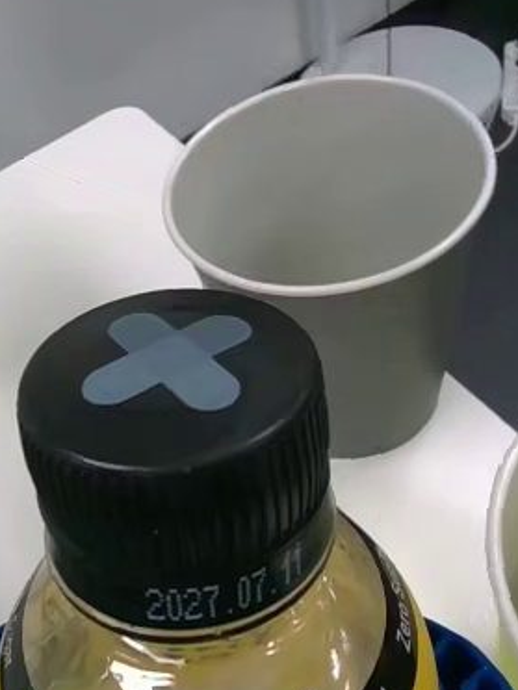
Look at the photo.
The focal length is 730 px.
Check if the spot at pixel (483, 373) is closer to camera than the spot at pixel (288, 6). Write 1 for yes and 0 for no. 1
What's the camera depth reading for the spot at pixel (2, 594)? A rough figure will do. It's roughly 0.6 m from the lens.
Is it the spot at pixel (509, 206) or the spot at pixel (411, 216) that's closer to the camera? The closer one is the spot at pixel (411, 216).
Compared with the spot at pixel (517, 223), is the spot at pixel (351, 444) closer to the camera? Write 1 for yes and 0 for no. 1
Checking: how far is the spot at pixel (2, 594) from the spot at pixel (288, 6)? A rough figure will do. Roughly 2.0 m in a straight line.
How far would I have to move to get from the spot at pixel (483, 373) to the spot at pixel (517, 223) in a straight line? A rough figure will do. About 0.5 m, straight-line.
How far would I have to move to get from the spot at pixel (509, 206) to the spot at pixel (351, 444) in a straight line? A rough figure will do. That's roughly 1.4 m.
